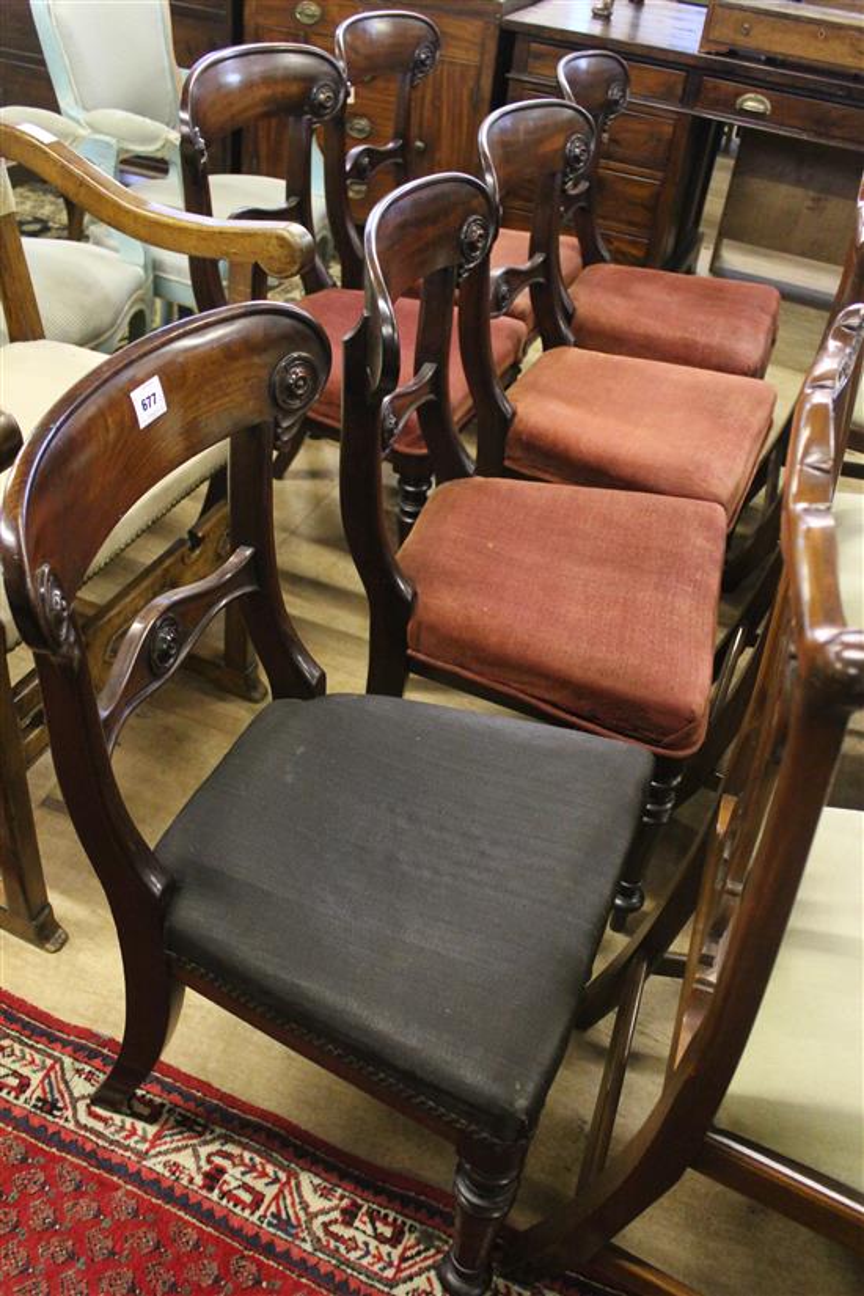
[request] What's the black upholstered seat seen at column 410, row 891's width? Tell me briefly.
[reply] Something like 0.4 m.
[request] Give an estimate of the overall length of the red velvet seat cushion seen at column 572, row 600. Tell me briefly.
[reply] Looks like 0.4 m.
